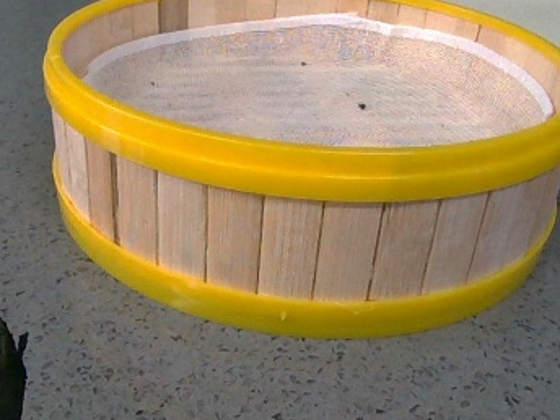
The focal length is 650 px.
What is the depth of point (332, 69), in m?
0.353
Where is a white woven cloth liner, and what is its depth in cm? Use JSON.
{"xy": [337, 80], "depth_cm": 33.9}
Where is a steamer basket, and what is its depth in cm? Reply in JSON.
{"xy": [287, 238], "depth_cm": 19.3}
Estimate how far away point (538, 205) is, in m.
0.220
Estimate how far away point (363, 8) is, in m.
0.358
